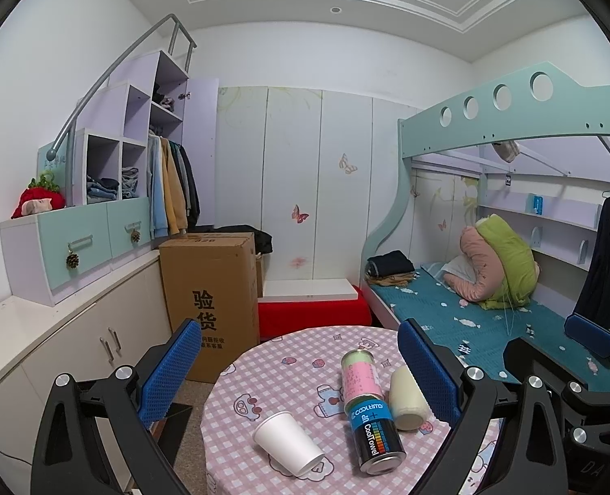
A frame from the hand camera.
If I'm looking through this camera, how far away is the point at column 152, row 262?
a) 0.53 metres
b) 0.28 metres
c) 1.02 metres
c) 1.02 metres
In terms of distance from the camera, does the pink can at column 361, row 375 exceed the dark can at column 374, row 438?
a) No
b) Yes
b) Yes
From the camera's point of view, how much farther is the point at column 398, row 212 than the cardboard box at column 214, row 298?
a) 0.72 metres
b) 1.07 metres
a) 0.72 metres
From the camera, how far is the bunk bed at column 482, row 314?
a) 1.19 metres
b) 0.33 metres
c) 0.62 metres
a) 1.19 metres
